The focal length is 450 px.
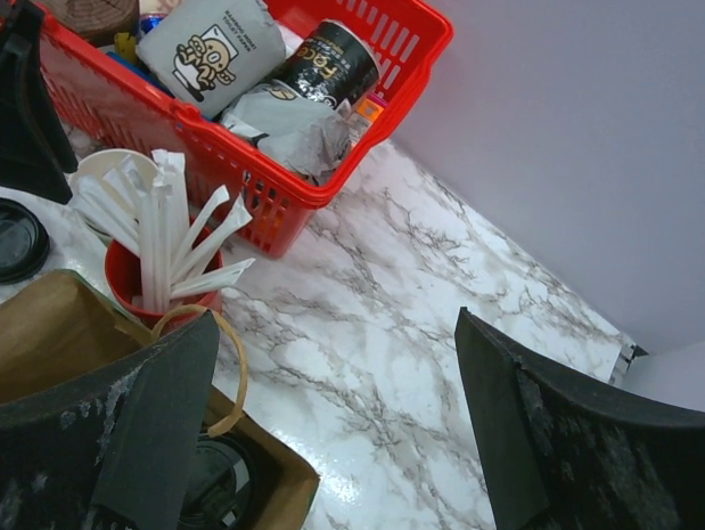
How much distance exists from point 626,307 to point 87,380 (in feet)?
2.555

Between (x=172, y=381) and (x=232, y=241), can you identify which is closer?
(x=172, y=381)

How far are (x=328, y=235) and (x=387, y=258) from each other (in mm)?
94

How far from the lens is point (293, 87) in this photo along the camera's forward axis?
509 mm

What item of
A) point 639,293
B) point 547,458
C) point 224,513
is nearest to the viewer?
point 547,458

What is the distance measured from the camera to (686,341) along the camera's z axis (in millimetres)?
673

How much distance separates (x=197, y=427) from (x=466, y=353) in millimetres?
84

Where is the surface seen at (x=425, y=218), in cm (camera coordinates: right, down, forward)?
(11.6, -7.4, 71.3)

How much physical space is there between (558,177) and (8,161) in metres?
0.609

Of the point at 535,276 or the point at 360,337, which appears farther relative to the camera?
the point at 535,276

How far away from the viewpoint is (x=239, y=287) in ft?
1.927

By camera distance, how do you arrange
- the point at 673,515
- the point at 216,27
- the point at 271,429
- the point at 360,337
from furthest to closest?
the point at 360,337
the point at 271,429
the point at 216,27
the point at 673,515

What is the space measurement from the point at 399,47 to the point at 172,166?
1.127 ft

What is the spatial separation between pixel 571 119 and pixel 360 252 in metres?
0.324

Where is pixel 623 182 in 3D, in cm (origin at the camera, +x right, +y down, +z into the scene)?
(34.5, -10.4, 56.3)

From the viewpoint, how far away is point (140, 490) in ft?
0.316

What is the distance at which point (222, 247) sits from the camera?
603mm

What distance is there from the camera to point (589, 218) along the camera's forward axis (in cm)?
63.0

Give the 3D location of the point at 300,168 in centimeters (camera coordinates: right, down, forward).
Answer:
(-5.3, -9.8, 45.5)

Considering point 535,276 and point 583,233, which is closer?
point 583,233

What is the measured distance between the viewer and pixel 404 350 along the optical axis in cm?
61.7

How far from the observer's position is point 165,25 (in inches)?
17.09

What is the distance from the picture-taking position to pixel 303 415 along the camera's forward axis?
54.8cm
